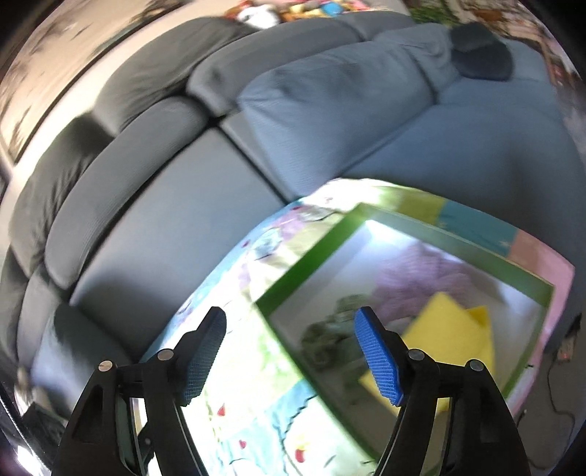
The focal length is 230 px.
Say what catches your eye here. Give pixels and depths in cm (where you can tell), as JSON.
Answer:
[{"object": "dark cushion", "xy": [479, 55]}, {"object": "green-rimmed box", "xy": [311, 271], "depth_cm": 30.4}]

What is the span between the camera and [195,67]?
1.603 ft

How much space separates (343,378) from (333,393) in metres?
0.035

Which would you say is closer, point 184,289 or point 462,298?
point 462,298

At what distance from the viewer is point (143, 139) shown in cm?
46.6

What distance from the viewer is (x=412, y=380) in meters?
0.060

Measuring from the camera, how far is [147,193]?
54.3cm

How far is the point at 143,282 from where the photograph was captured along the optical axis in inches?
22.73

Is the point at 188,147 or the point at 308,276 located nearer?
the point at 308,276

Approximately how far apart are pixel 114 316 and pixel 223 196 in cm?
53.8

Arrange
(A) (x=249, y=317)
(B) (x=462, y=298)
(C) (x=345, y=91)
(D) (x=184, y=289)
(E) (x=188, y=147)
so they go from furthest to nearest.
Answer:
(D) (x=184, y=289) > (E) (x=188, y=147) > (C) (x=345, y=91) > (A) (x=249, y=317) > (B) (x=462, y=298)

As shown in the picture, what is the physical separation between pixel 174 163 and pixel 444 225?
2.172 ft

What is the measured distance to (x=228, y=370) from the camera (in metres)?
0.332

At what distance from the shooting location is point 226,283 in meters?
0.527

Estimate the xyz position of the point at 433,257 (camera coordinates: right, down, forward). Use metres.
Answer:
(0.163, 0.007, 0.224)

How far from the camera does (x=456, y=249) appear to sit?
7.71 inches

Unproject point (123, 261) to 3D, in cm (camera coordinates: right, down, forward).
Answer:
(-50.5, 3.1, 54.7)

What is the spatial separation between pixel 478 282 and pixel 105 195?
0.796 m
